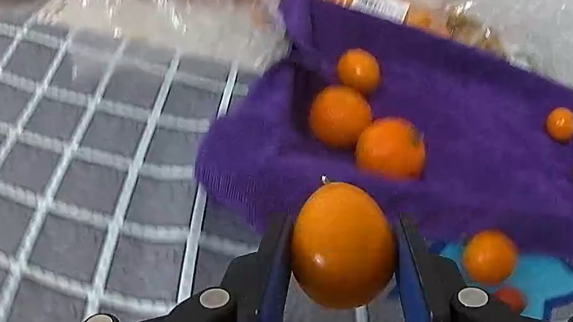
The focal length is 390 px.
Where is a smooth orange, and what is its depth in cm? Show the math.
Location: (344, 244)
Edge pixels: (291, 245), (395, 245)
Size in pixels = 395 - 291 = 104 px
Physical size ≈ 2.9 cm
Depth = focal length * physical size / size in pixels = 390 * 2.9 / 104 = 10.9 cm
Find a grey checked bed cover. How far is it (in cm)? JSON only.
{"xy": [50, 167], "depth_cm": 16.7}
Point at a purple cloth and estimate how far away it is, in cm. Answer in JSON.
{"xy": [474, 90], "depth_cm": 36.8}
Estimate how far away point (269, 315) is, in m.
0.077
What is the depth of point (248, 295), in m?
0.077
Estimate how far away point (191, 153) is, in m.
0.209
